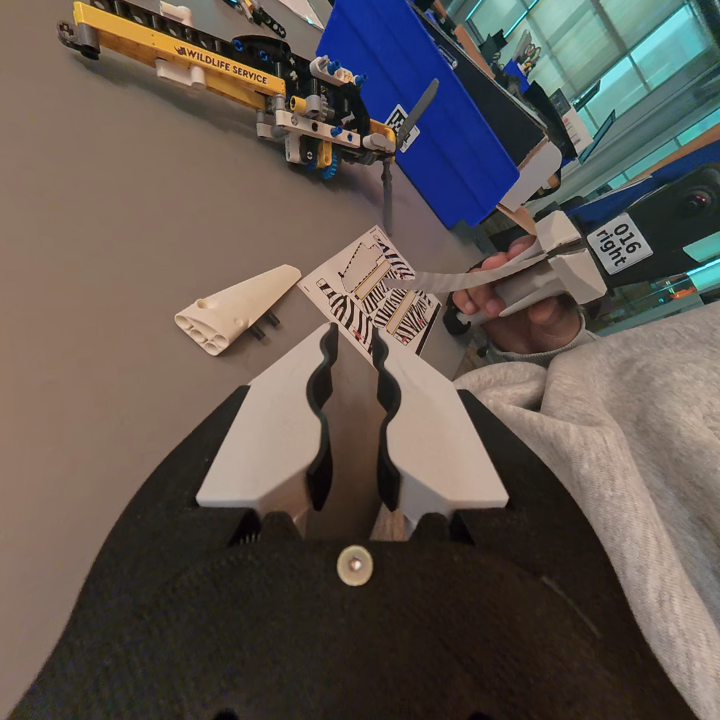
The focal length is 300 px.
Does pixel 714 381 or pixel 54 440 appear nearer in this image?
pixel 54 440

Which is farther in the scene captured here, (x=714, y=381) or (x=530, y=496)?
(x=714, y=381)

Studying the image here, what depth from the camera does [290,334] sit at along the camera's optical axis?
0.573 ft

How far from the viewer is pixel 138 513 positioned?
61mm

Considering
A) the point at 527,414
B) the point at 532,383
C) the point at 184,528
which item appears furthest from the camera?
the point at 532,383

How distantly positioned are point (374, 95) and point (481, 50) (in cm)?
178.1

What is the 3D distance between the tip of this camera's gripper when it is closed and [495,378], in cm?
12.8

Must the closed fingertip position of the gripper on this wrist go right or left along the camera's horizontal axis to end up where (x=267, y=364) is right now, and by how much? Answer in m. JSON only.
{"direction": "left", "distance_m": 0.048}

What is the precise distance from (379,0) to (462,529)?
1.548ft

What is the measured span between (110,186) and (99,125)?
3.8 centimetres

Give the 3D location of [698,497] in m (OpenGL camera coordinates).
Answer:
(0.143, -0.058, -0.128)

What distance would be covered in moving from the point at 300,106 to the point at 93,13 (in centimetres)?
10.3

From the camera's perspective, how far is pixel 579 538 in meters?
0.06

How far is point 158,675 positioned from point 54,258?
14.4 cm

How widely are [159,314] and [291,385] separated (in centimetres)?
8.0

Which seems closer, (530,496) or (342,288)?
(530,496)

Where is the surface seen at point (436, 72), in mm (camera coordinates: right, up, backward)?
(82, 308, -324)

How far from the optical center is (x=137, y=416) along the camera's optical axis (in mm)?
113

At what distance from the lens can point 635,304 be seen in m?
4.02

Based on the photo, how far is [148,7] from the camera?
0.680 ft

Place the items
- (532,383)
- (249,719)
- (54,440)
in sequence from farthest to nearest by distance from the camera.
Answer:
(532,383) > (54,440) > (249,719)

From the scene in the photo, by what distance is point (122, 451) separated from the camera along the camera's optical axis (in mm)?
106

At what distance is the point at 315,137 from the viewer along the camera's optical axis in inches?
8.74

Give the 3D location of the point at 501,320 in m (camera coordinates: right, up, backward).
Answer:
(0.137, 0.038, -0.292)

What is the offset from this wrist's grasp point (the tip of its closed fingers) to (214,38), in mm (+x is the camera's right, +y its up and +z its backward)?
(-86, 176, -26)

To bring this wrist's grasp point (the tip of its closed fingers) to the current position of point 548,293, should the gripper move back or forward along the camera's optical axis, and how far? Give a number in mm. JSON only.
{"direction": "forward", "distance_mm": 35}

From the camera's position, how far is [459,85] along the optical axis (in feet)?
1.05
